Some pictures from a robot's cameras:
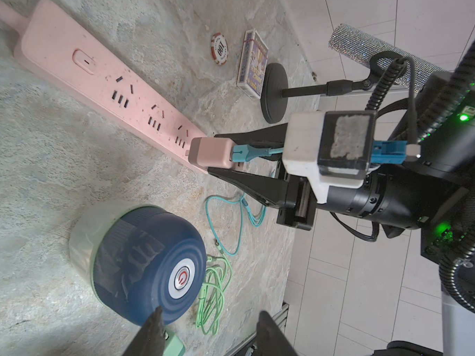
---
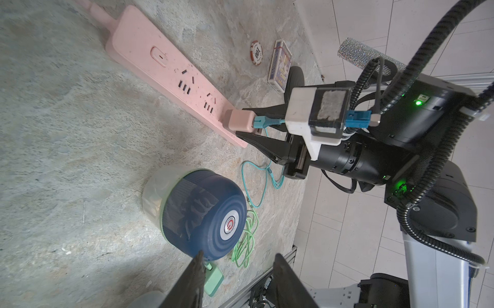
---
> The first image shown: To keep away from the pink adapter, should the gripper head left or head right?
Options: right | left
right
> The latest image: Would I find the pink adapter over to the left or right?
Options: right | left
left
